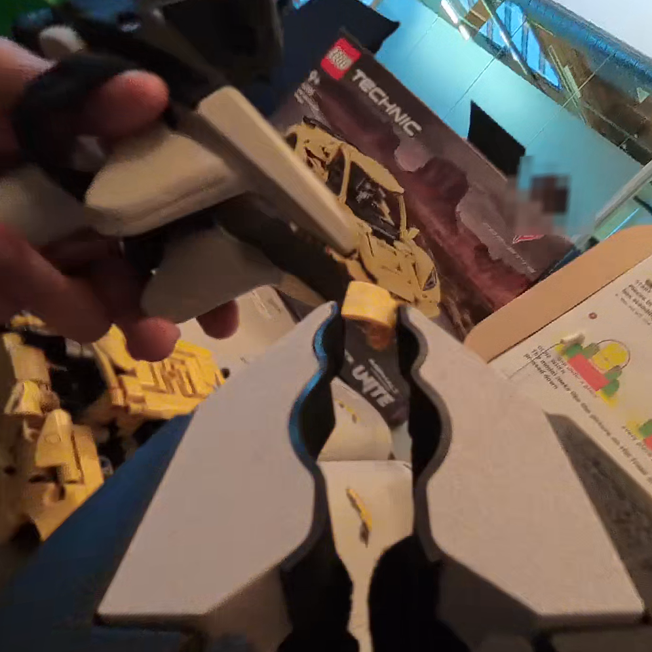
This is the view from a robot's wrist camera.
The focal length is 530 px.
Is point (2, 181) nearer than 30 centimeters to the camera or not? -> yep
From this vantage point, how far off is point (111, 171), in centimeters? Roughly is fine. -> 17 centimeters
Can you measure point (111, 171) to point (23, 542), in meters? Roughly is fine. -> 0.17 meters
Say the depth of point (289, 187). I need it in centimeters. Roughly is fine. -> 16 centimeters
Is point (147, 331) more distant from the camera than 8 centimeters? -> yep
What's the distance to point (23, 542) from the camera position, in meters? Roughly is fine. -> 0.24 meters
